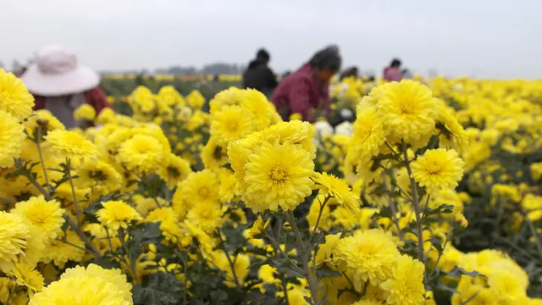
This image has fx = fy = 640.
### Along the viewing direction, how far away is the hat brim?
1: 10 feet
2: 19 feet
1

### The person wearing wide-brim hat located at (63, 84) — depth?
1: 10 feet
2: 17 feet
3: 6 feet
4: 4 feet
1

